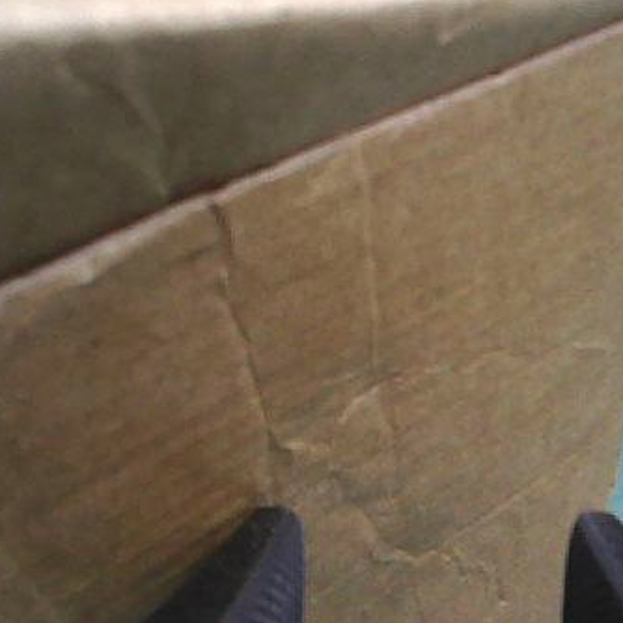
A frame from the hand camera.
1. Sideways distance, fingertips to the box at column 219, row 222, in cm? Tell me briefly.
2.1 cm left, roughly.
